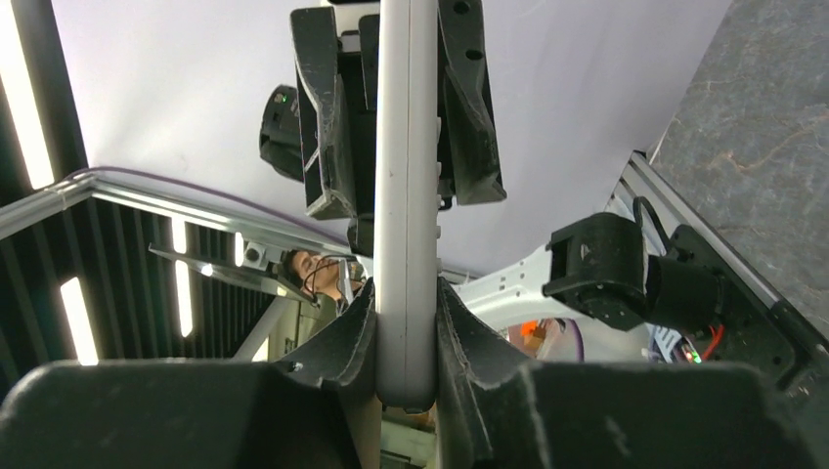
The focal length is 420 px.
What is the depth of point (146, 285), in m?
2.81
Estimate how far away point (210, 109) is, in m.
0.69
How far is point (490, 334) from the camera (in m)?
0.09
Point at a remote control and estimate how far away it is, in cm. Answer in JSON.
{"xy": [406, 147], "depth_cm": 10.9}
